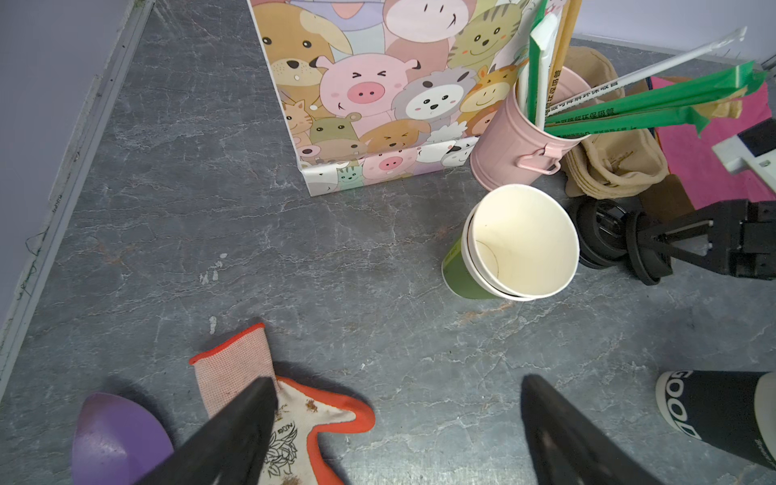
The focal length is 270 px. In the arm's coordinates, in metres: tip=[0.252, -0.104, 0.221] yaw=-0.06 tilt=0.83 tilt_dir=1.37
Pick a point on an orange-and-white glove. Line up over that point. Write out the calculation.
Orange-and-white glove: pixel (331, 416)
Going straight down, the gripper lands at: (361, 361)
Offset right in the image ≈ -0.026 m
Offset up in the image ≈ -0.044 m
Image right, in the arm's axes = (cos(yaw), sin(yaw)) = (cos(-0.06), sin(-0.06)) = (0.998, -0.060)
Image up, in the arm's axes = (-sin(yaw), cos(yaw)) = (0.060, 0.998)
Move = offset right × image right + offset up × image up = -0.026 × (0.998, -0.060) + (-0.044) × (0.060, 0.998) = (-0.029, -0.042) m
New position = tip + move = (0.252, -0.104) + (-0.029, -0.042) = (0.223, -0.146) m
Length of the move = √((-0.029)² + (-0.042)²) = 0.051 m
Lined up already (within 0.02 m)? 0.051 ≥ 0.02, so no
